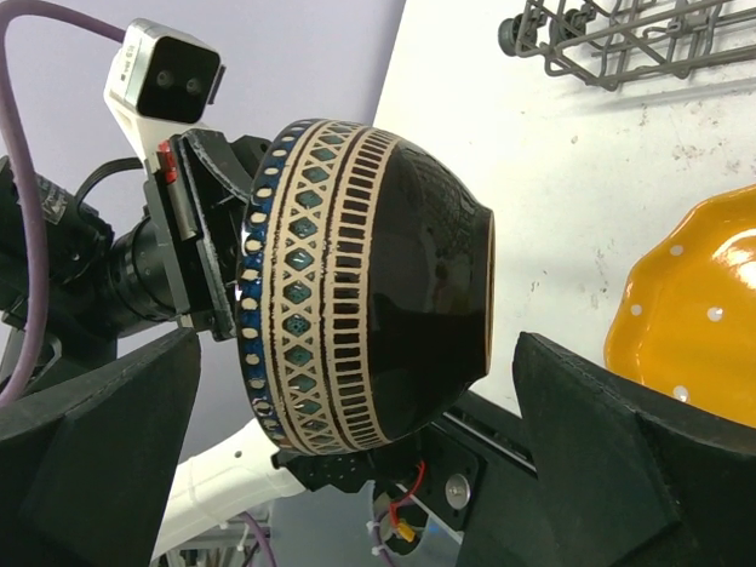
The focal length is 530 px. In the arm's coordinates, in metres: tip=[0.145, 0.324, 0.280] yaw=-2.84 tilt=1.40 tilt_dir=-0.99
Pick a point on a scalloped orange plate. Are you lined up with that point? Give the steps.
Scalloped orange plate: pixel (746, 331)
Where the gripper would land if lowered vertically: (356, 339)
Gap right in the picture ≈ 0.014 m
Gap up in the picture ≈ 0.033 m
Picture right, in the arm's axes = (cos(yaw), sin(yaw)) = (cos(-2.84), sin(-2.84)) = (-0.955, -0.297)
Picture up, in the arm's axes = (-sin(yaw), cos(yaw)) = (0.297, -0.955)
Move = gap right × picture right + gap up × picture up = 0.014 × (-0.955, -0.297) + 0.033 × (0.297, -0.955) = (-0.004, -0.036) m
New position = tip + move = (0.145, 0.324) + (-0.004, -0.036) = (0.141, 0.288) m
Distance to move = √((-0.004)² + (-0.036)²) = 0.036 m
Lined up (within 0.02 m)? 0.036 ≥ 0.02, so no
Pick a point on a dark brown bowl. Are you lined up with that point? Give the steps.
Dark brown bowl: pixel (365, 281)
Where the gripper would land if lowered vertically: (356, 339)
Gap right in the picture ≈ 0.023 m
Gap up in the picture ≈ 0.007 m
Picture right, in the arm's axes = (cos(yaw), sin(yaw)) = (cos(-2.84), sin(-2.84)) = (-0.955, -0.297)
Picture up, in the arm's axes = (-sin(yaw), cos(yaw)) = (0.297, -0.955)
Move = gap right × picture right + gap up × picture up = 0.023 × (-0.955, -0.297) + 0.007 × (0.297, -0.955) = (-0.020, -0.014) m
New position = tip + move = (0.145, 0.324) + (-0.020, -0.014) = (0.125, 0.310) m
Distance to move = √((-0.020)² + (-0.014)²) = 0.024 m
Lined up (within 0.02 m)? 0.024 ≥ 0.02, so no
